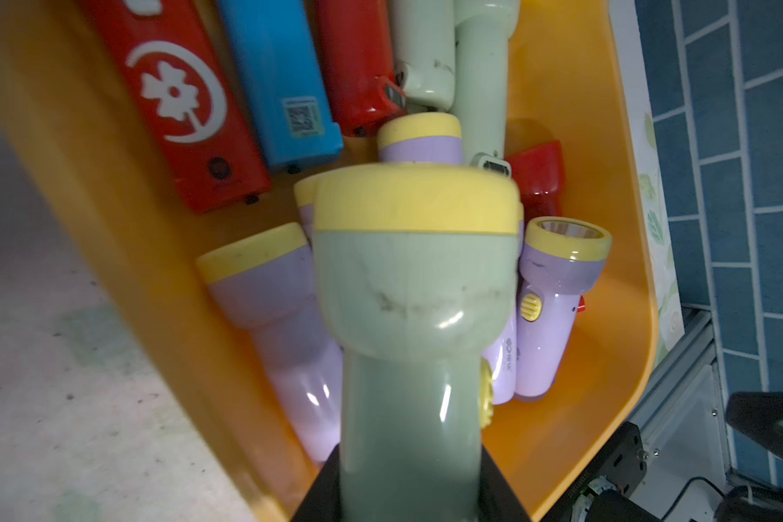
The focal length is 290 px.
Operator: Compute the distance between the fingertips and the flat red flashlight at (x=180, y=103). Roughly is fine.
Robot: I'd put it at 0.14 metres.
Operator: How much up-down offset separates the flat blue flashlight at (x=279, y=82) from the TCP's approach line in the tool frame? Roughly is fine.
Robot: 0.10 metres up in the wrist view.
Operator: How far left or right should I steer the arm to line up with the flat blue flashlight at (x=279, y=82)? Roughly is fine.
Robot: Roughly 0.05 metres to the left for the flat blue flashlight at (x=279, y=82).
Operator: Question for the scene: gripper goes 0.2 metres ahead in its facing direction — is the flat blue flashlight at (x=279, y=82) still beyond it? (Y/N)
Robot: N
